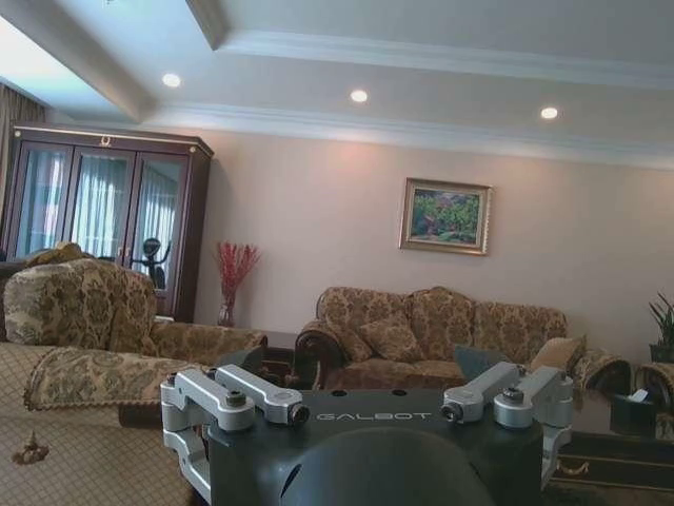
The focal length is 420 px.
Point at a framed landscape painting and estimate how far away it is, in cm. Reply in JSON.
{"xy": [447, 216], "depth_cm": 378.6}
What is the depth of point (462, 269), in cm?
377.2
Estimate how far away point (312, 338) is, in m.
2.822
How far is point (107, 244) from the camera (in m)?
3.411
